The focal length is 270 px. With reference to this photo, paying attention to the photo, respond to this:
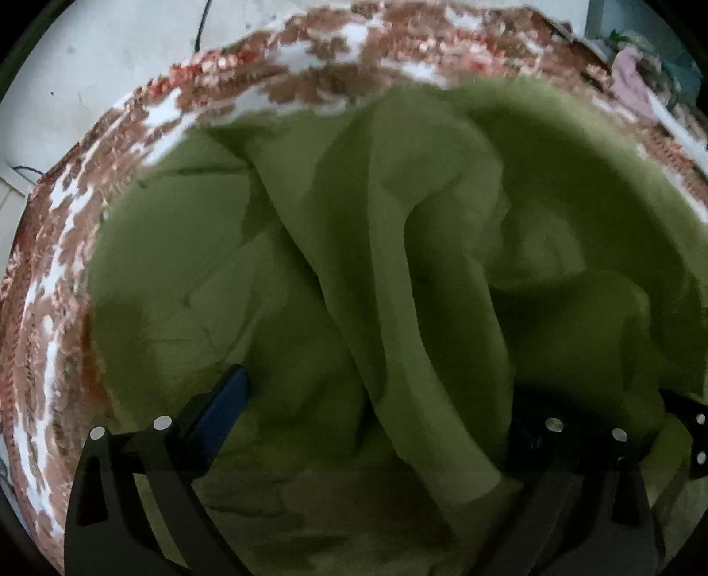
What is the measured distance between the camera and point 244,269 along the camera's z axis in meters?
0.134

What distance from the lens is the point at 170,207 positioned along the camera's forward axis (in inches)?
5.88

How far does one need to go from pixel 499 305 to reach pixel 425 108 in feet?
0.408

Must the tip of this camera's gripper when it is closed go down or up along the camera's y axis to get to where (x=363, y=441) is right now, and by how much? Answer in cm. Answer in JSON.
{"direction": "down", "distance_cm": 2.8}

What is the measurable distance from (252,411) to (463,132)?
186mm

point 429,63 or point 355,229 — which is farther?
point 429,63

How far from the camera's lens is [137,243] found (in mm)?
137

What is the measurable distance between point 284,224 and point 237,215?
0.140 ft

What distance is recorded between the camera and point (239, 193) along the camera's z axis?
0.158 meters

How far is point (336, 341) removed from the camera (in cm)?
12.1

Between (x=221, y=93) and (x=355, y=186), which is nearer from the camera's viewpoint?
(x=355, y=186)

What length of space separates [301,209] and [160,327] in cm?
10.3

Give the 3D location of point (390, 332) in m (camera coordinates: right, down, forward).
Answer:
(0.010, 0.013, 0.089)

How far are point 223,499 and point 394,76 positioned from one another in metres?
0.451

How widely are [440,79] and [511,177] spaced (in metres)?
0.256

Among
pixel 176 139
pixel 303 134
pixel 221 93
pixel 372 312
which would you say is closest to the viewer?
pixel 372 312

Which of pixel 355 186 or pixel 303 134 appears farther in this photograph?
pixel 303 134

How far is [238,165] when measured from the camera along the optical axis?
0.544ft

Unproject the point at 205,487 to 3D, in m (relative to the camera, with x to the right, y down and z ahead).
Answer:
(-0.075, 0.094, 0.091)

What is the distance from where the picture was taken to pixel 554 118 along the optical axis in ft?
0.420

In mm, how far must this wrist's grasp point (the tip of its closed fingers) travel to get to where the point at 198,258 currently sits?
108

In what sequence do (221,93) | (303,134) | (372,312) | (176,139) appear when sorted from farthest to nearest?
(221,93) → (176,139) → (303,134) → (372,312)

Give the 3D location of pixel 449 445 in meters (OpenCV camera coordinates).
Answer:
(0.030, 0.050, 0.076)

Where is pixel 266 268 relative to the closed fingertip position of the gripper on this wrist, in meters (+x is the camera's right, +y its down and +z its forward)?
(-0.047, -0.047, 0.003)

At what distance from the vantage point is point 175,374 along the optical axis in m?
0.114

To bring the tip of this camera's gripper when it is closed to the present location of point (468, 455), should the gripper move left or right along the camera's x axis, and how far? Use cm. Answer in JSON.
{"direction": "right", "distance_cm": 3.7}

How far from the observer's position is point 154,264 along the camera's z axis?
0.442 ft
